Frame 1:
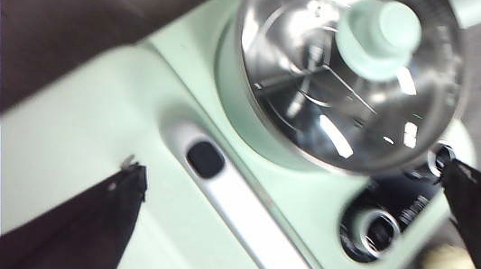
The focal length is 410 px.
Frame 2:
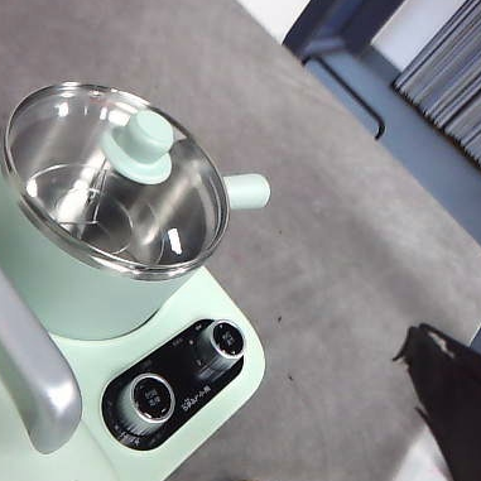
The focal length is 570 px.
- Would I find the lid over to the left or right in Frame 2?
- Left
